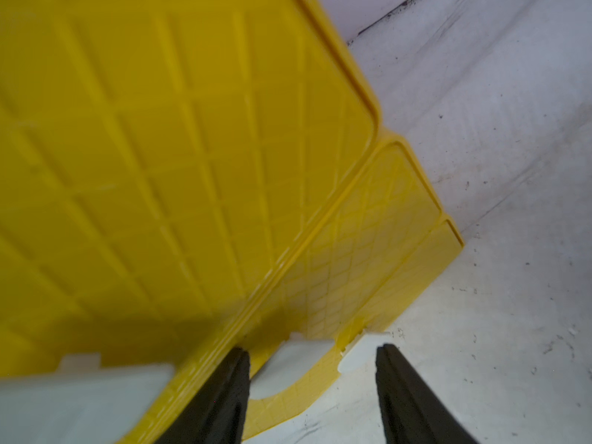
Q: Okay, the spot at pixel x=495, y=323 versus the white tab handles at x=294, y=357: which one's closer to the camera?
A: the white tab handles at x=294, y=357
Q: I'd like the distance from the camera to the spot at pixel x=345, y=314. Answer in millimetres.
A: 125 mm
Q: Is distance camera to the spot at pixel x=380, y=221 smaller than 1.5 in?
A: no
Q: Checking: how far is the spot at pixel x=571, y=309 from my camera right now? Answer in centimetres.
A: 13.3 cm
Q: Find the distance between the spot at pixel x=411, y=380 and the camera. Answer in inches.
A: 2.9 in
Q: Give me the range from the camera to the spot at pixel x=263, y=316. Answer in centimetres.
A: 8.6 cm
